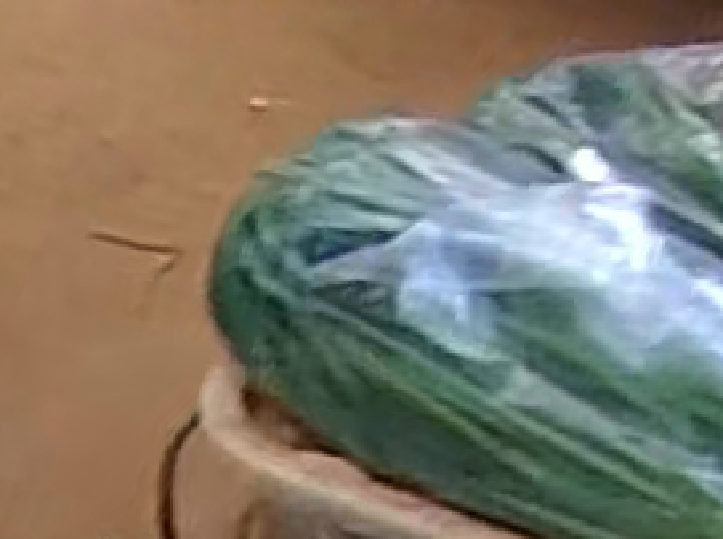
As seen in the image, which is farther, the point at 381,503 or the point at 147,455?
the point at 147,455

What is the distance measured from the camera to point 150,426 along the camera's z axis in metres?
1.444

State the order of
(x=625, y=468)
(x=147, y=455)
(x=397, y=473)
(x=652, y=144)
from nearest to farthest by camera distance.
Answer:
(x=625, y=468), (x=397, y=473), (x=652, y=144), (x=147, y=455)

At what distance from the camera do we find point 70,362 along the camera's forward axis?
145.6 centimetres

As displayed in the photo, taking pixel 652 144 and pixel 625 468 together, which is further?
pixel 652 144

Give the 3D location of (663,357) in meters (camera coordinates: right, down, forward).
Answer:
(0.144, 0.042, 0.766)

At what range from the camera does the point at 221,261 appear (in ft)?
2.892

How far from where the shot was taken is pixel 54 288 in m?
1.508

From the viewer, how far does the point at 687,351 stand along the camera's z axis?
2.512ft

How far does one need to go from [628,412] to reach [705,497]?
5.7 cm

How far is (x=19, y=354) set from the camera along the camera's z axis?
4.718 feet

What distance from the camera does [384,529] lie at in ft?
2.700

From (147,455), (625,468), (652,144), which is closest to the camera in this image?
(625,468)

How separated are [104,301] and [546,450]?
816mm

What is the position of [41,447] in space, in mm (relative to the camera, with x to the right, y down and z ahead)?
(-271, 152, 1392)

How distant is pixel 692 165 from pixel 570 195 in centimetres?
18.0

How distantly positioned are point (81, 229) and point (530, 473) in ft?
2.992

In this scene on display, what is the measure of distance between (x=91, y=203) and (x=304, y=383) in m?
0.901

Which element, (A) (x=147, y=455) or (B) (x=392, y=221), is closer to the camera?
(B) (x=392, y=221)

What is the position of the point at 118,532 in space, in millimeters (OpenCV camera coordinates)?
(-200, 217, 1340)

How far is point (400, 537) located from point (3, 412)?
661 millimetres

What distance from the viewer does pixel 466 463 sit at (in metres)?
0.818

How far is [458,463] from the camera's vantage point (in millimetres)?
824
